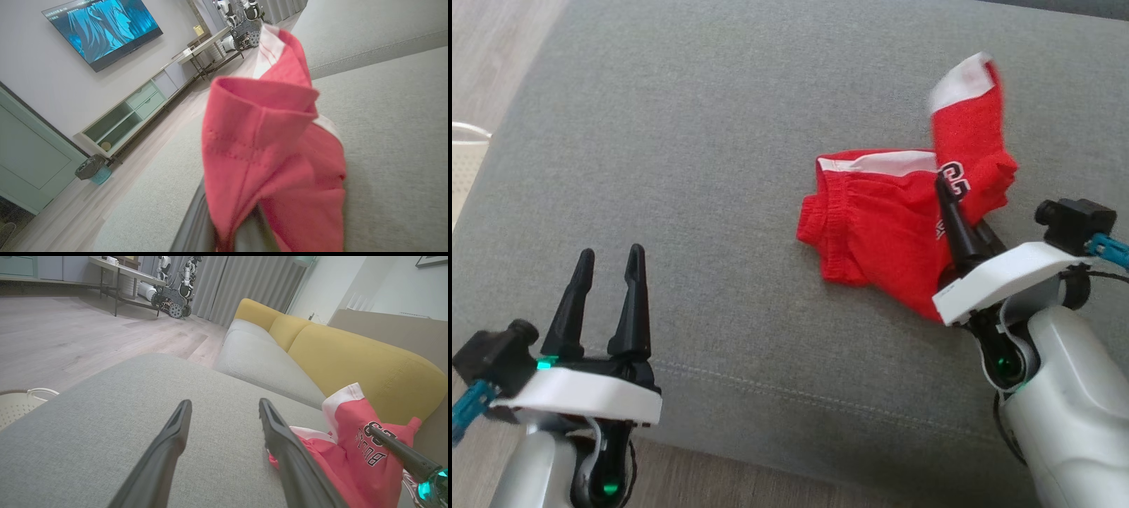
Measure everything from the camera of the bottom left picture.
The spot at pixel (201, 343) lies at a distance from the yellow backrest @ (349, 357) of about 5.1 ft.
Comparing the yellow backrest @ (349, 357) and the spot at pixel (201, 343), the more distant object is the spot at pixel (201, 343).
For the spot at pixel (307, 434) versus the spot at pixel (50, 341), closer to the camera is the spot at pixel (307, 434).
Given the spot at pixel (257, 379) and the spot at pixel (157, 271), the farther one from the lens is the spot at pixel (157, 271).
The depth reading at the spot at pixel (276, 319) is 8.5 ft.
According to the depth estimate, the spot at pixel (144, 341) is 4.9 ft from the camera.
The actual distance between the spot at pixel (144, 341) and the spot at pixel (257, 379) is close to 3.9 ft.
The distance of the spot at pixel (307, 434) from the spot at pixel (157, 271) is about 12.2 ft.
